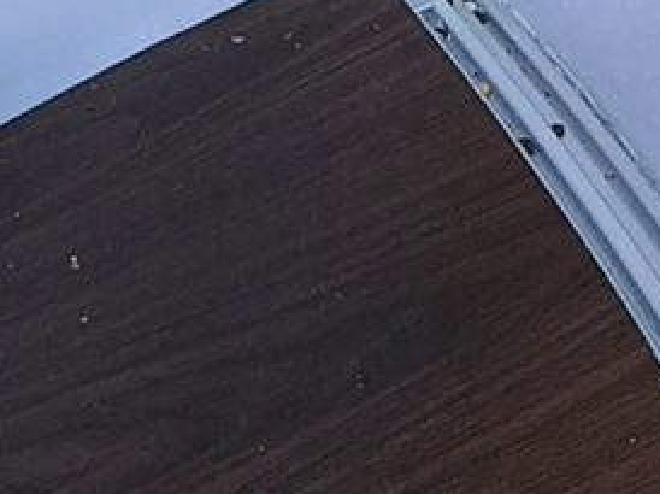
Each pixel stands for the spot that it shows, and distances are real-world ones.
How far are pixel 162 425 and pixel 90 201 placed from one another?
0.459 feet

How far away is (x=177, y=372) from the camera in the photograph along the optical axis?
1.152 feet

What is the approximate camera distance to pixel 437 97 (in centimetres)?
40.3

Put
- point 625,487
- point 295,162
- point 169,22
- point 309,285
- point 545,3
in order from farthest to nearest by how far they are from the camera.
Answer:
1. point 169,22
2. point 545,3
3. point 295,162
4. point 309,285
5. point 625,487

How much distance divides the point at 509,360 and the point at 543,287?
3.6 centimetres

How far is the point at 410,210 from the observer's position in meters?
0.370

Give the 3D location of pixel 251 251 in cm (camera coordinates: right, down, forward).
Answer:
(-3.6, 0.2, 37.8)

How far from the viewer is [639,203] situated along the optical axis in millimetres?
403

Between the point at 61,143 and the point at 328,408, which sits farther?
the point at 61,143

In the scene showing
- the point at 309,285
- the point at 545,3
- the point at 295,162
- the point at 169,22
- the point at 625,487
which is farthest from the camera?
the point at 169,22

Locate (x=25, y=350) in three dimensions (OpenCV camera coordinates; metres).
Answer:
(-0.148, 0.049, 0.375)

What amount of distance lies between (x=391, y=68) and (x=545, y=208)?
11.6 cm

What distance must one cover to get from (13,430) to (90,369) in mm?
47

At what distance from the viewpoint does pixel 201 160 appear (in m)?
0.414

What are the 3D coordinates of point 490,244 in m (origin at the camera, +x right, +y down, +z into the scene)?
(0.070, -0.002, 0.352)

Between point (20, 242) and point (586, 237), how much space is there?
288 mm

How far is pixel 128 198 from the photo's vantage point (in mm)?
411

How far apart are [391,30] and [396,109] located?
0.058 metres

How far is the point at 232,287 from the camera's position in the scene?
368 millimetres

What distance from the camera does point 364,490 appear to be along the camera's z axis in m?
0.306

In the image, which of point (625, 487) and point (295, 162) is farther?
point (295, 162)

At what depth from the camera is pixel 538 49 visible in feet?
1.552

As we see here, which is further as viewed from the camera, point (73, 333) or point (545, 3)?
point (545, 3)
